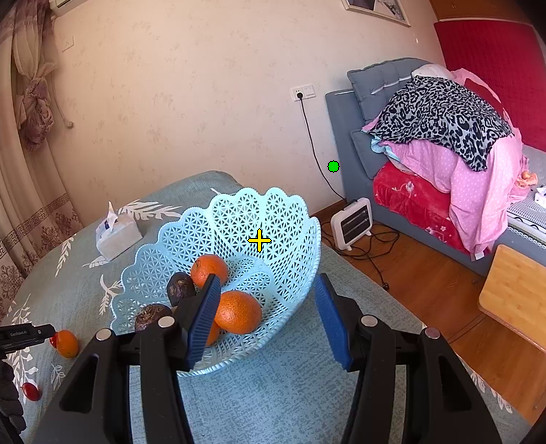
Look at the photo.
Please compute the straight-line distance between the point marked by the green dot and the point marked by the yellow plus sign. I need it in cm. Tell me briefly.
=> About 142.3 centimetres, straight-line.
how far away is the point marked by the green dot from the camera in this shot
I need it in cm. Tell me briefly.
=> Around 153.3 centimetres.
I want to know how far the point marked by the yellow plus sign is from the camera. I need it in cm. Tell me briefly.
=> I'd estimate 25.2 centimetres.
